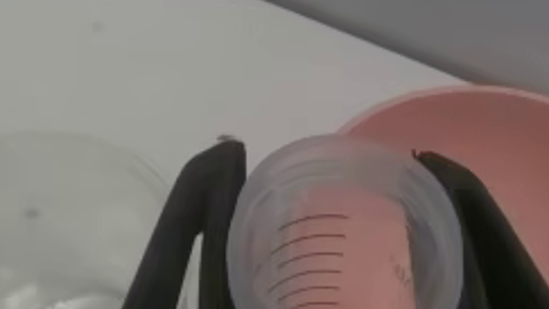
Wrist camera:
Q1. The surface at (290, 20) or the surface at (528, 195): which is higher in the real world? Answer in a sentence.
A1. It's the surface at (528, 195).

